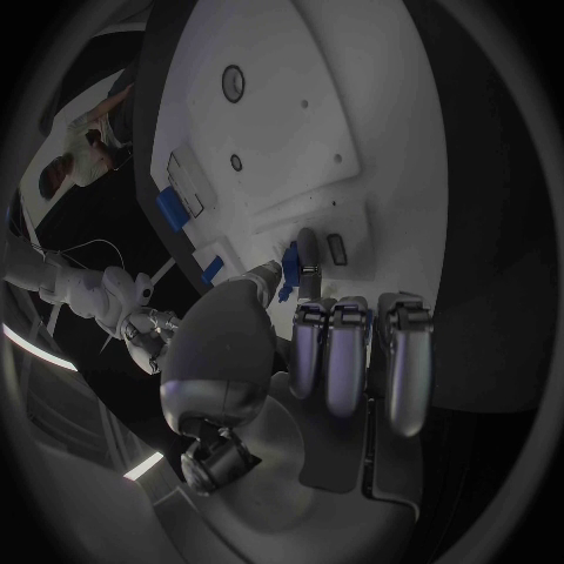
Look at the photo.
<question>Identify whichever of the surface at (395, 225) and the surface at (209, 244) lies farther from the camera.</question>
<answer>Depth comparison of the surface at (395, 225) and the surface at (209, 244): the farther is the surface at (209, 244).</answer>
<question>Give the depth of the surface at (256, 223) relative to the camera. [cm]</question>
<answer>The surface at (256, 223) has a depth from the camera of 16.4 centimeters.</answer>
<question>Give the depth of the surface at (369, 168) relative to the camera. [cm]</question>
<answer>Along the camera's viewing axis, the surface at (369, 168) is 7.7 centimeters out.</answer>
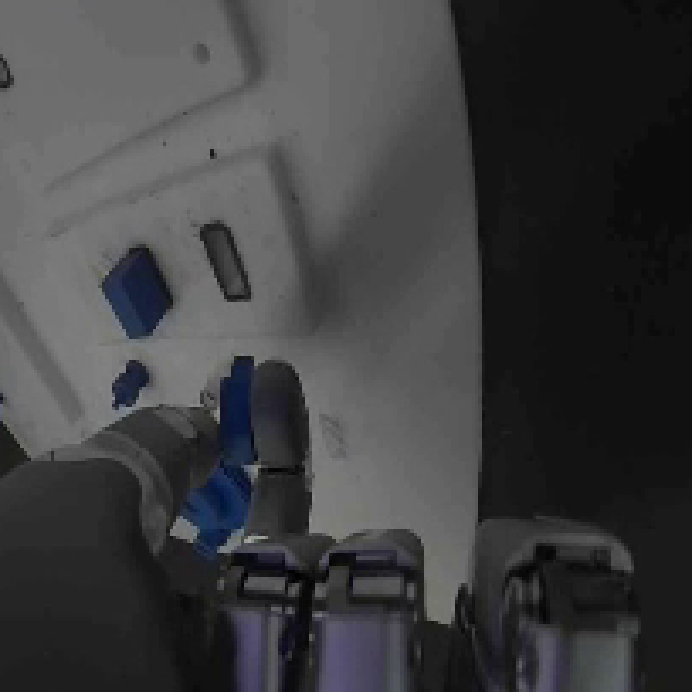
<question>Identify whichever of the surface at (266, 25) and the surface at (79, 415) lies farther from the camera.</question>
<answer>Depth comparison of the surface at (266, 25) and the surface at (79, 415): the farther is the surface at (79, 415).</answer>
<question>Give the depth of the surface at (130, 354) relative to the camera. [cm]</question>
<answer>The surface at (130, 354) has a depth from the camera of 21.6 centimeters.</answer>
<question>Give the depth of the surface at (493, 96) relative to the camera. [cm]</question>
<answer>Along the camera's viewing axis, the surface at (493, 96) is 11.4 centimeters out.</answer>
